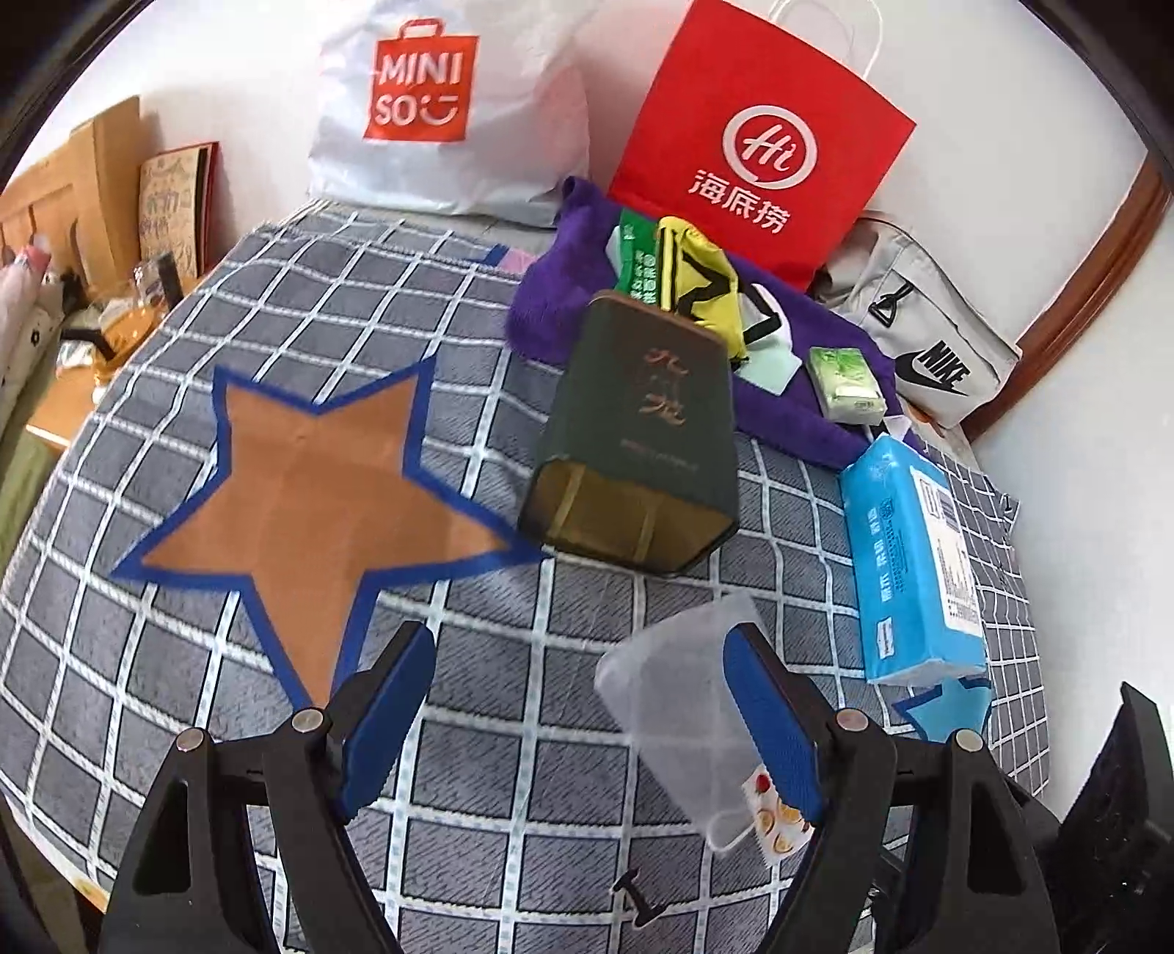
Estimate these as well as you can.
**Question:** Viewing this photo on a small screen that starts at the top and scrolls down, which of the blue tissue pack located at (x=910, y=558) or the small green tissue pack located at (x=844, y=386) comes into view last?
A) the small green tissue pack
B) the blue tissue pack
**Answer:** B

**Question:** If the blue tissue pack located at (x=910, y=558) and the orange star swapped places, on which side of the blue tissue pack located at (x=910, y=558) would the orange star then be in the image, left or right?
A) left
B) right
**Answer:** B

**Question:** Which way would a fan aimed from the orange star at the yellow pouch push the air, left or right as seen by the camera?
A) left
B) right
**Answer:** B

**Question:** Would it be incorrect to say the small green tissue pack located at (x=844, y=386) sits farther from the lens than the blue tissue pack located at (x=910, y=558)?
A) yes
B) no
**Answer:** B

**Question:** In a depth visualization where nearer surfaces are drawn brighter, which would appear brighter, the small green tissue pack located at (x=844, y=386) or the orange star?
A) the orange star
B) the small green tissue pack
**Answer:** A

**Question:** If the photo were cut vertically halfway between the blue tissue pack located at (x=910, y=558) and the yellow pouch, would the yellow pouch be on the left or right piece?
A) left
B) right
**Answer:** A

